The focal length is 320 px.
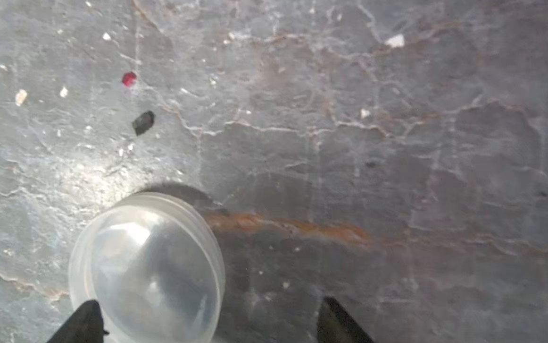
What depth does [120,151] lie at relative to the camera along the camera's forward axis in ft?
0.346

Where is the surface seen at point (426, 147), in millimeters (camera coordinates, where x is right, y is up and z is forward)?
(43, 7, 103)

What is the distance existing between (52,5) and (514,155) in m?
0.153

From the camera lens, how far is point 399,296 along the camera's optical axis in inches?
4.41

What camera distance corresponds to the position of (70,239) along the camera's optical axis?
0.112 meters

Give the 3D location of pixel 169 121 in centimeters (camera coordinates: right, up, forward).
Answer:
(-3.6, 1.6, 10.3)

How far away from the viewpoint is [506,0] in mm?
95

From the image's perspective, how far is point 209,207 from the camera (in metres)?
0.108

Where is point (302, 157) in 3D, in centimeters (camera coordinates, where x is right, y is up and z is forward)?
(0.8, 0.5, 10.4)

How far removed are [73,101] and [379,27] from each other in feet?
0.342

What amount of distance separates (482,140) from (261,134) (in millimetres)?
62

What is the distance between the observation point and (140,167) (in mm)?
106

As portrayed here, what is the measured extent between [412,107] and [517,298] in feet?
0.197

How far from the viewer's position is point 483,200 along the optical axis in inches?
4.16

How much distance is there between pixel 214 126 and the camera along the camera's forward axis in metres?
0.103

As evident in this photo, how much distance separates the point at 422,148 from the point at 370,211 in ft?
0.075

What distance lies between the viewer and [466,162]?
0.104m

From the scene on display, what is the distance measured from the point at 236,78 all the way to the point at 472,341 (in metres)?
0.104
